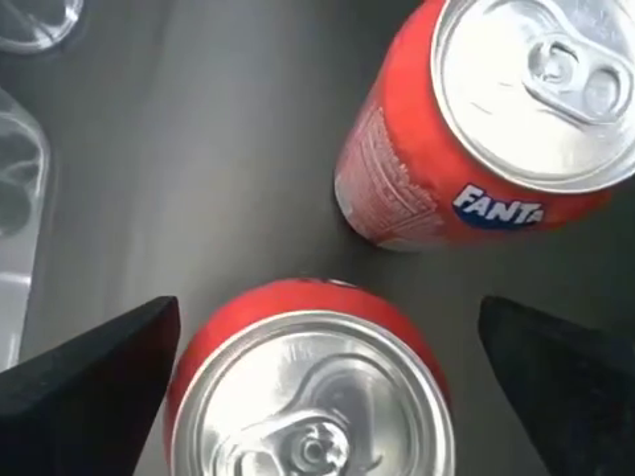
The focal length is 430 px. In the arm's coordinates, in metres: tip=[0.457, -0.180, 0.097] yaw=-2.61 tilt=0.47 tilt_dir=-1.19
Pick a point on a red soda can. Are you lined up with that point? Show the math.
Red soda can: at (307, 394)
Spot straight below the gripper: (337, 317)
Offset right in the image ≈ -0.011 m
Offset up in the image ≈ -0.012 m
Image right, in the arm's axes = (cos(yaw), sin(yaw)) = (cos(-2.61), sin(-2.61)) = (-0.862, -0.507)
Image up, in the arm's axes = (-sin(yaw), cos(yaw)) = (0.507, -0.862)
Move = offset right × image right + offset up × image up = -0.011 × (-0.862, -0.507) + (-0.012) × (0.507, -0.862) = (0.003, 0.016) m
New position = tip + move = (0.457, -0.180) + (0.003, 0.016) = (0.460, -0.164) m
Distance to move = √(0.003² + 0.016²) = 0.016 m
Lined up (within 0.02 m)? 0.016 < 0.02, so yes
